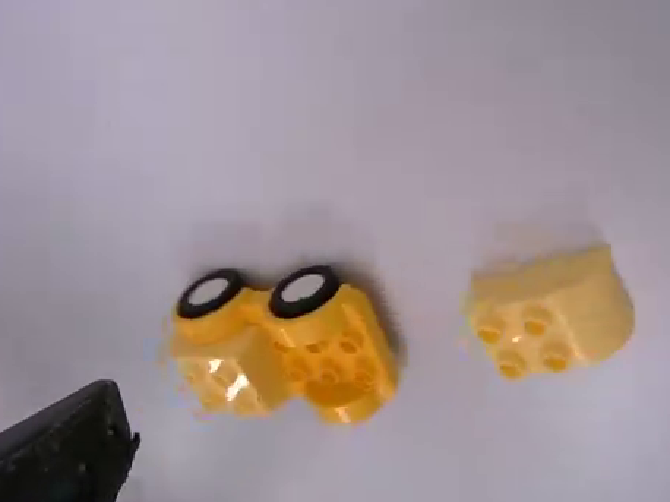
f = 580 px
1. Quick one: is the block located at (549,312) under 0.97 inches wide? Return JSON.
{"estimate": false}
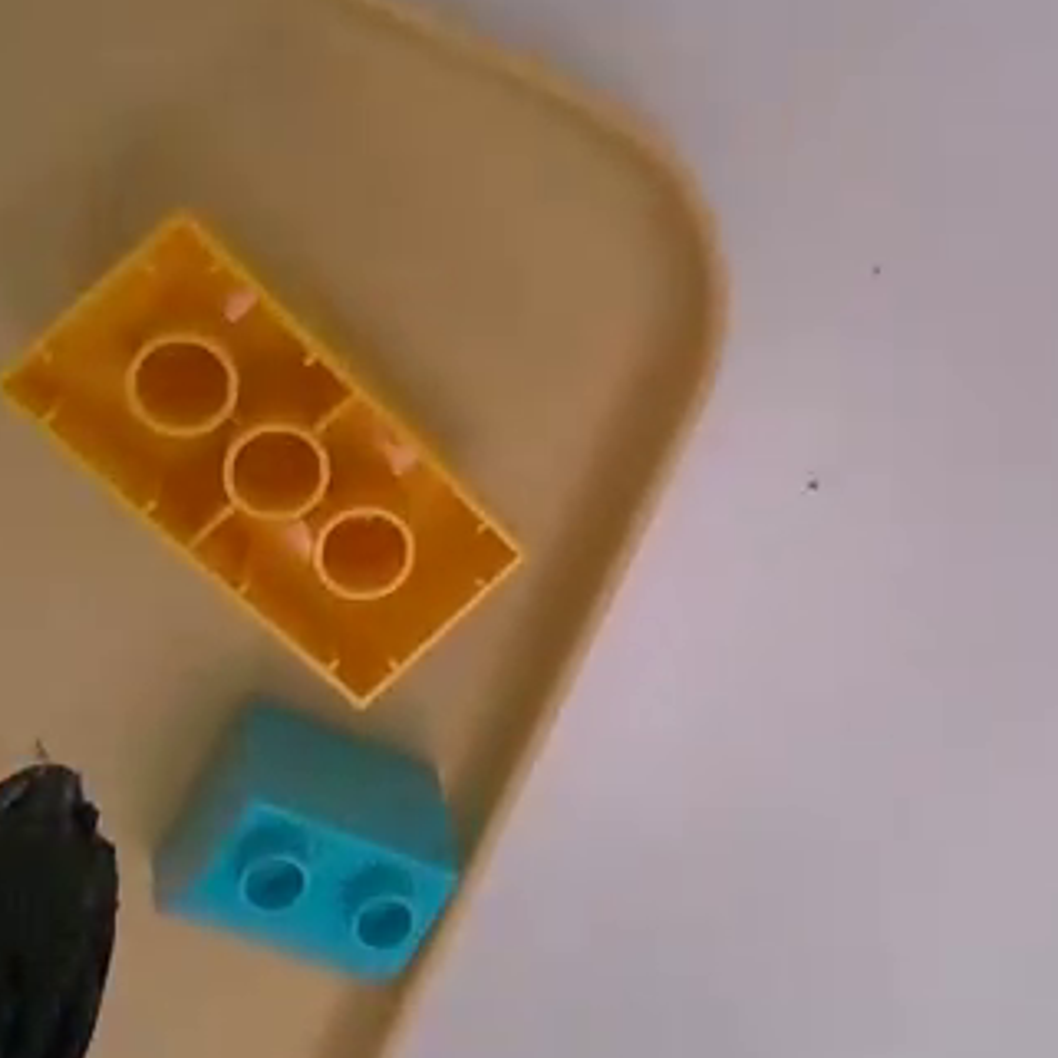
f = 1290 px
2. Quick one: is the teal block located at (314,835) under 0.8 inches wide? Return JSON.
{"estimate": false}
